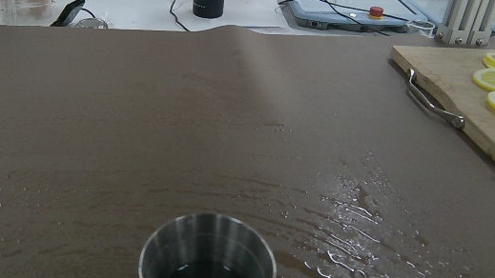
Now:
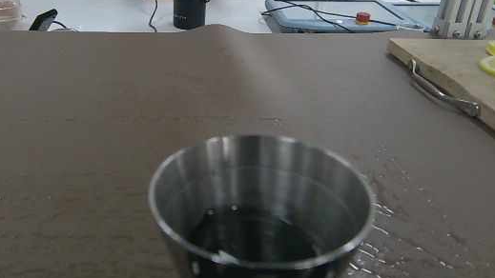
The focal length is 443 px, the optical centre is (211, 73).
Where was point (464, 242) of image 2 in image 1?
[426, 245]
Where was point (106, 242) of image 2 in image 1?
[133, 231]
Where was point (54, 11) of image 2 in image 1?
[82, 0]
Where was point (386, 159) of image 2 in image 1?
[372, 167]
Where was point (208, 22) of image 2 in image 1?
[226, 12]
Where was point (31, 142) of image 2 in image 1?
[70, 139]
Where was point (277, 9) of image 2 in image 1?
[293, 0]
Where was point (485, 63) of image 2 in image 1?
[478, 76]
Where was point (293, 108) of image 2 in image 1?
[296, 114]
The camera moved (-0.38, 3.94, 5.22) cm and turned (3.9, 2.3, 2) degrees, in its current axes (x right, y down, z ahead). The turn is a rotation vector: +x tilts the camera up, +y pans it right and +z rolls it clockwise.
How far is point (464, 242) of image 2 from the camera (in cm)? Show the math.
In image 1: (426, 245)
Lens distortion: small
Corrected for the turn = (426, 245) rotated by (-3.9, -2.3, -2) degrees = (417, 270)
Disparity in x = 417 - 464 = -47 px
Pixels from centre = 417 - 211 = 206 px
Depth = (focal length · move right - pixels from centre · move ahead) / disparity = (443 · (-0.38) - 206 · 5.22) / (-47) = (-168.34 - 1075.32) / (-47) = -1243.66 / (-47) = 26.5 cm
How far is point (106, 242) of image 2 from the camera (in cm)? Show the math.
In image 1: (133, 231)
Lens distortion: small
Corrected for the turn = (133, 231) rotated by (-3.9, -2.3, -2) degrees = (118, 270)
Disparity in y = 270 - 242 = 28 px
Pixels from centre = 270 - 73 = 197 px
Depth = (focal length · move down - pixels from centre · move ahead) / disparity = (443 · 3.94 - 197 · 5.22) / 28 = (1745.42 - 1028.34) / 28 = 717.08 / 28 = 25.6 cm
